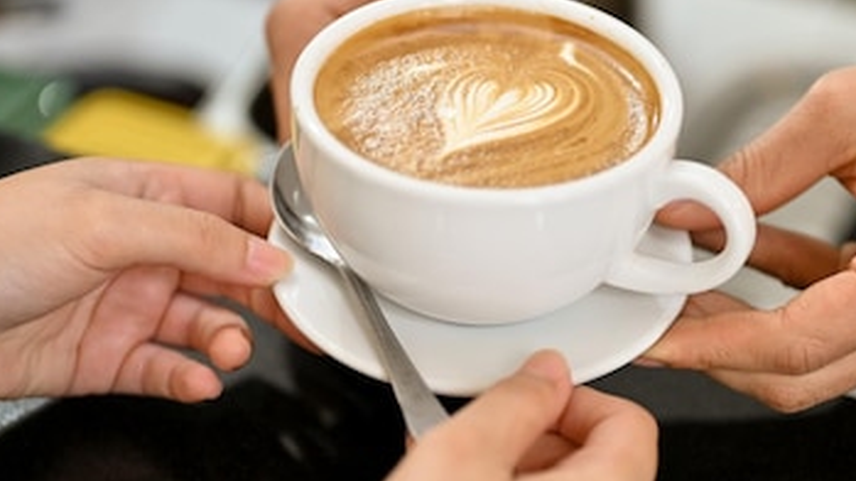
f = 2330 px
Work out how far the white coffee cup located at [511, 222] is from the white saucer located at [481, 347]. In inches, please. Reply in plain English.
The estimated distance from the white saucer located at [481, 347] to the white coffee cup located at [511, 222] is 2.2 inches.

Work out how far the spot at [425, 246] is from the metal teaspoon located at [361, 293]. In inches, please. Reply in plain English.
The spot at [425, 246] and the metal teaspoon located at [361, 293] are 1.8 inches apart.

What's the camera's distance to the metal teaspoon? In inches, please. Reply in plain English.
Measured from the camera, the metal teaspoon is 25.2 inches away.

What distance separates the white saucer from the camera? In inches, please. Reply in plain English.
Looking through the camera, the white saucer is about 25.1 inches away.

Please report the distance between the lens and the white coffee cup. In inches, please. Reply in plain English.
The white coffee cup appears at a camera distance of 23.3 inches.

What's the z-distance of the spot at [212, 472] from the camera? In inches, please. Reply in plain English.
Seen from the camera, the spot at [212, 472] lies at a depth of 25.3 inches.

